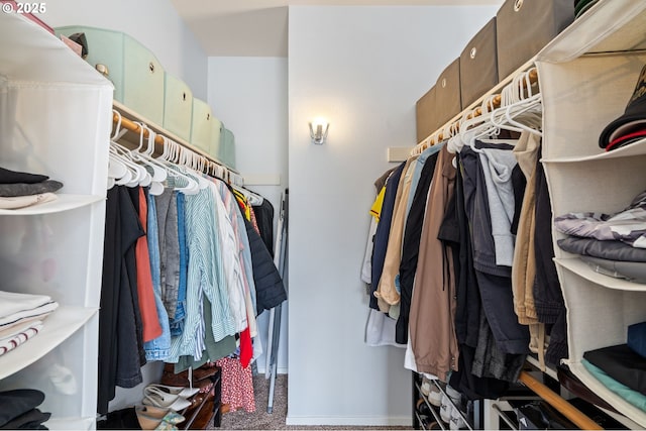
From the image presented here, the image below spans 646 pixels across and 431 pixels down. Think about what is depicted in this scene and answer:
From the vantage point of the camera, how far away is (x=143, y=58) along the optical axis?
111cm

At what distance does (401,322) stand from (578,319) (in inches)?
25.4

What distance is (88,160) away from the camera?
2.24ft

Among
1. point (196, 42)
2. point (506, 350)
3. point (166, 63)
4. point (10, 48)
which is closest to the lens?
point (10, 48)

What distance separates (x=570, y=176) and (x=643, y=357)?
386 millimetres

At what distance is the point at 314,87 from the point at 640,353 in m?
1.88

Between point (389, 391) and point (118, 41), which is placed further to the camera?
point (389, 391)

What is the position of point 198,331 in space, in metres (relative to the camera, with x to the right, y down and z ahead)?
(-0.45, 0.42, 1.04)

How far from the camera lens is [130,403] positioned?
1.53m

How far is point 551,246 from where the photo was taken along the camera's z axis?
68 centimetres

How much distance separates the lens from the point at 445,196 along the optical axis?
1015 millimetres

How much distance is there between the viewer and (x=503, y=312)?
799 mm

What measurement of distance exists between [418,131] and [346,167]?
515 millimetres

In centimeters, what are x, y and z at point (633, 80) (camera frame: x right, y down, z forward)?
(70, -30, 65)

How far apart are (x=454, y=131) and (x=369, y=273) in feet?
2.96

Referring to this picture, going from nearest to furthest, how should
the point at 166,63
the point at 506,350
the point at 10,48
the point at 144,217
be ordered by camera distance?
the point at 10,48
the point at 506,350
the point at 144,217
the point at 166,63

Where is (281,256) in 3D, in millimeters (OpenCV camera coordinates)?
(-308, 304, 2139)

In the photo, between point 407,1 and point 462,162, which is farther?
point 407,1

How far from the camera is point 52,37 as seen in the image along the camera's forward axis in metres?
0.56

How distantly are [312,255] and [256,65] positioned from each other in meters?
1.73

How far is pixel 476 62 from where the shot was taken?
3.90 ft

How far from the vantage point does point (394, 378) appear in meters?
1.90

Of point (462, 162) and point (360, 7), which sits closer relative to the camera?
point (462, 162)
